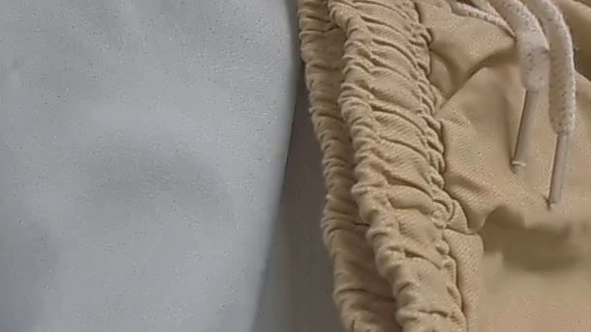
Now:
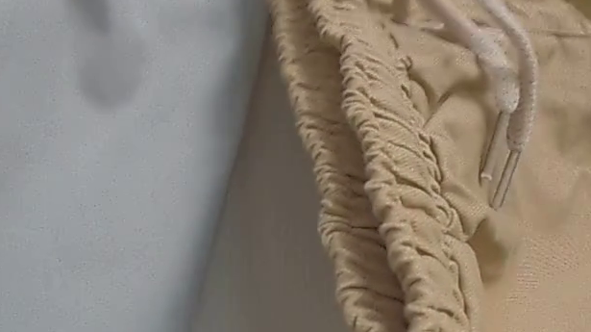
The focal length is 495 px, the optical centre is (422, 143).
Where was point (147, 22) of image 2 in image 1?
[66, 211]
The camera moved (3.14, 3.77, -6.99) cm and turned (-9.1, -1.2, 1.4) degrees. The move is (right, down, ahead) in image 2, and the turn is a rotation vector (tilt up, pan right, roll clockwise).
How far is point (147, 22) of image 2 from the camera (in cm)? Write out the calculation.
Same point in image 1: (66, 211)
Lens distortion: too large to triangulate
Depth by eye ≈ 13.6 cm
